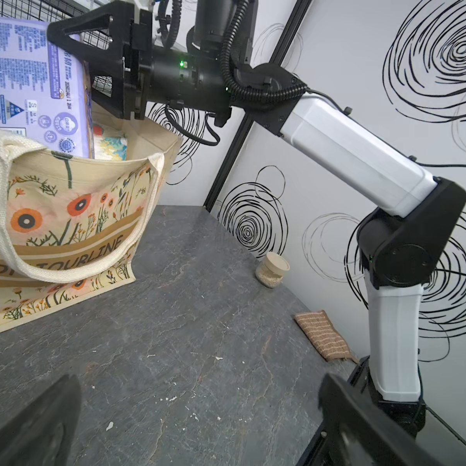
Operator: Does aligning the hand with the purple pack involve moving right? Return a boolean.
Robot: False
Operator: How deep is the purple pack relative to the fingertips, in the gripper's pointing direction?
Robot: About 24.0 cm
